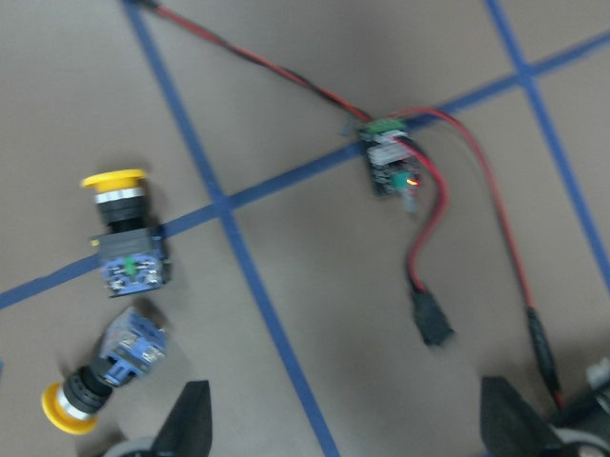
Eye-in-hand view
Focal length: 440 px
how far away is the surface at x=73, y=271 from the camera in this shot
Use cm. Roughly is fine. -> 31
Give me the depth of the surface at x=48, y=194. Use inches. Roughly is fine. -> 12
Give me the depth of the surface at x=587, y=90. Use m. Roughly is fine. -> 0.33
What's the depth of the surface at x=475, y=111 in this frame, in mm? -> 324
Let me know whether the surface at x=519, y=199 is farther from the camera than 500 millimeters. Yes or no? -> No.
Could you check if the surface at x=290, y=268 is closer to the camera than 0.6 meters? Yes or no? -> Yes.
